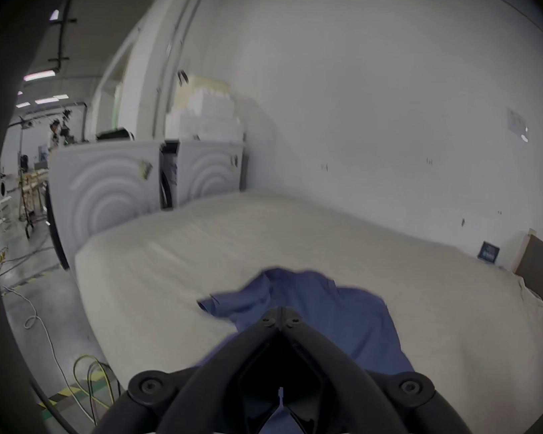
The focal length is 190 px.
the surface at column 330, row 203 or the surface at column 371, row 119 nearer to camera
the surface at column 371, row 119

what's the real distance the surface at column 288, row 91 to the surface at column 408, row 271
1331 mm

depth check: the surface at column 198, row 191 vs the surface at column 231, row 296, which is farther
the surface at column 198, row 191

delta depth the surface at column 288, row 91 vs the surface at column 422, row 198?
299 mm

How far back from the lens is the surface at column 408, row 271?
518 mm

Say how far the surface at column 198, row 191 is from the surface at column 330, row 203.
842 mm

